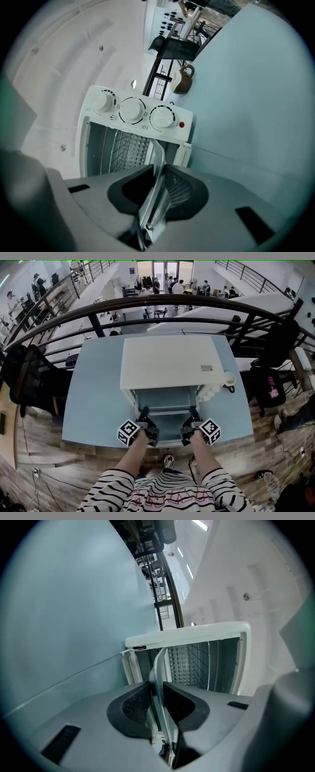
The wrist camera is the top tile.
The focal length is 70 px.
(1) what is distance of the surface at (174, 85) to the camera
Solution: 10.3 in
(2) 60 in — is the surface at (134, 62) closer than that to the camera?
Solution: no
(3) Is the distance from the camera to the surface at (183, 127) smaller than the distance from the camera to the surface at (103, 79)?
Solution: yes
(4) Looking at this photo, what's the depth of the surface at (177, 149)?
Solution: 6.5 in
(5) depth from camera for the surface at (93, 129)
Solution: 5.7 in
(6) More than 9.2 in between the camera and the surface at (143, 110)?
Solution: no
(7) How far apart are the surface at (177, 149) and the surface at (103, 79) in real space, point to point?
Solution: 174.6 in
